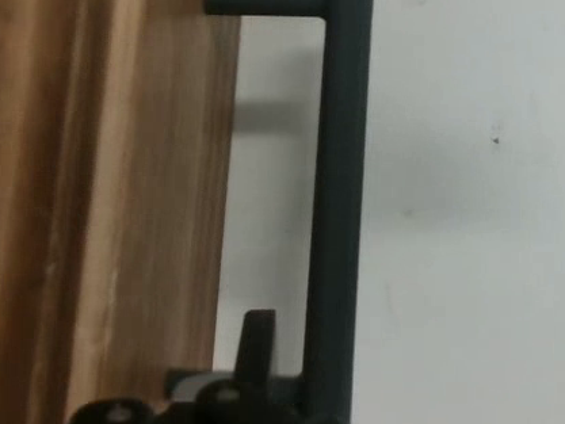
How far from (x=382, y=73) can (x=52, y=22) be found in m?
0.16

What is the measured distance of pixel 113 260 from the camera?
203 millimetres

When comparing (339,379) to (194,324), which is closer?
(339,379)

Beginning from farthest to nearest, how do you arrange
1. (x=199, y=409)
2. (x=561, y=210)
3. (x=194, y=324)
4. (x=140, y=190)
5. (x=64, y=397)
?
1. (x=561, y=210)
2. (x=194, y=324)
3. (x=140, y=190)
4. (x=64, y=397)
5. (x=199, y=409)

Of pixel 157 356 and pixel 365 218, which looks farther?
pixel 365 218

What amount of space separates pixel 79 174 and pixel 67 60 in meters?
0.03

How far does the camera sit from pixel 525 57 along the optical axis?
322 mm

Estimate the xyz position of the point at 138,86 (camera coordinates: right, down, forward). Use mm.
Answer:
(-37, -33, 214)

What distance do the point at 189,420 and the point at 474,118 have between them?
0.727ft

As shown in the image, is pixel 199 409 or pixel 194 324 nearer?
pixel 199 409

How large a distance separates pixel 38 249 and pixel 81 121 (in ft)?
0.11

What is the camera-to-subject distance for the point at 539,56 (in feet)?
1.05

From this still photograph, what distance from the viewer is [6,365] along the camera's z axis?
0.614 feet

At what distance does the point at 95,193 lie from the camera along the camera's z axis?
0.20m

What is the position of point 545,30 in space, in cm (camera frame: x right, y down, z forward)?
(10.5, -7.3, 32.3)

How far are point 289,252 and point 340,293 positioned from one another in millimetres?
80

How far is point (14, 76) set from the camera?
200mm

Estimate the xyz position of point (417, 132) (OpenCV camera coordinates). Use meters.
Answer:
(0.054, -0.032, 0.324)

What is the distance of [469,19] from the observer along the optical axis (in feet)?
1.08

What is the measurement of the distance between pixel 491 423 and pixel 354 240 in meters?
0.10

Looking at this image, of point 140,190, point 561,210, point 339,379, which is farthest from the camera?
point 561,210

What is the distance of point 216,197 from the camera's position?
12.06 inches

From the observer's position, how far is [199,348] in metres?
0.29
